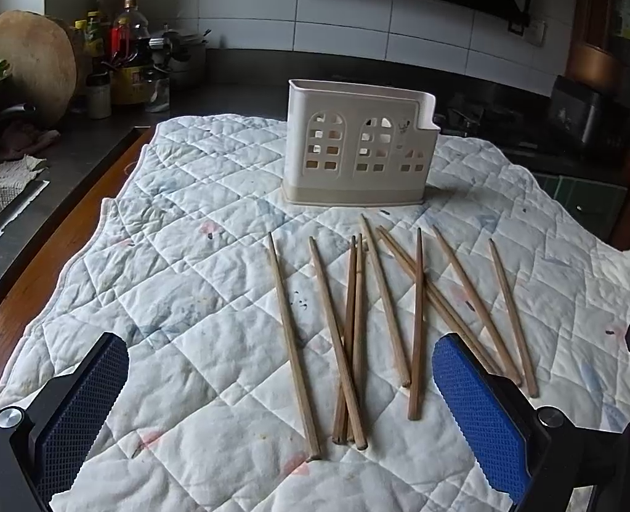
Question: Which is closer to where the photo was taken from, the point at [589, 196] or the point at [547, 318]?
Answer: the point at [547, 318]

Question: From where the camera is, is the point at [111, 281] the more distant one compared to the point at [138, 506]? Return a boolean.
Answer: true

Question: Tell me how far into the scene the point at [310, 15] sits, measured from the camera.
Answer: around 1082 millimetres

